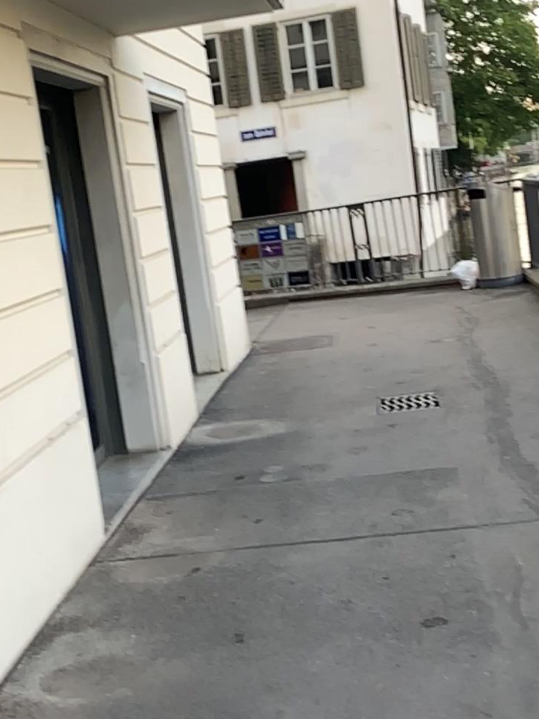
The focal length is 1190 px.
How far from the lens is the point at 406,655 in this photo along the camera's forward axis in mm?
3607

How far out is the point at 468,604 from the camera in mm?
3930

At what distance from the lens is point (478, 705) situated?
322 centimetres

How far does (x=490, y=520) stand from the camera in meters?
4.77

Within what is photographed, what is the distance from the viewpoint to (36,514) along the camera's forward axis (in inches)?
177

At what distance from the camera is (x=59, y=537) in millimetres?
4674

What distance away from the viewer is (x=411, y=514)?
5.02 meters

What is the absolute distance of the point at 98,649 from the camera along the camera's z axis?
3.98 meters
